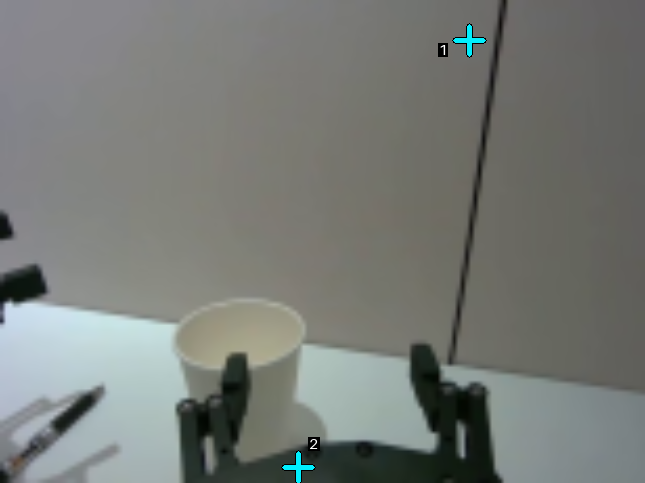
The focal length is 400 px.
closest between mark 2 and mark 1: Mark 2
